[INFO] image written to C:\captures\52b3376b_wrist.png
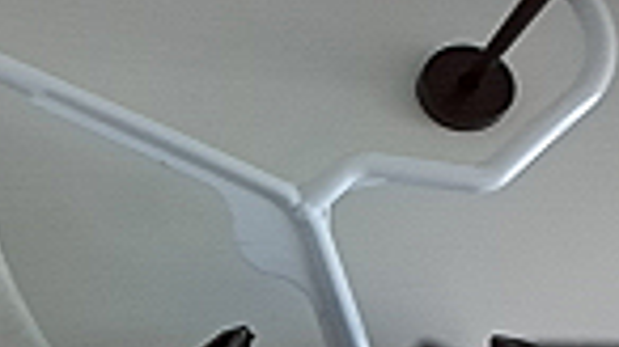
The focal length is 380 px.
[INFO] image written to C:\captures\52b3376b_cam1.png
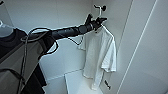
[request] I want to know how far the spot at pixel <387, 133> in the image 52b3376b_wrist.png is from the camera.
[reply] Looks like 6.7 in.
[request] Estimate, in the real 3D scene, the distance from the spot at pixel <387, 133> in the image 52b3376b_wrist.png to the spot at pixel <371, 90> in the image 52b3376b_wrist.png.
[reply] approx 0.9 in
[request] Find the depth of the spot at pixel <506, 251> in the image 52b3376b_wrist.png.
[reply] Its depth is about 6.1 in.
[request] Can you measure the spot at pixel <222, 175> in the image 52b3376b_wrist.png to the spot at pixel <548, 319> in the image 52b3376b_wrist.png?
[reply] About 5.6 in.
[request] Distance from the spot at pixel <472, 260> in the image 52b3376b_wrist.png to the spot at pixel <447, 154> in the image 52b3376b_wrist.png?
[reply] Somewhere around 1.8 in.
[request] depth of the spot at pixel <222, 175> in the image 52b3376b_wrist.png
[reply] Maybe 6.3 in.
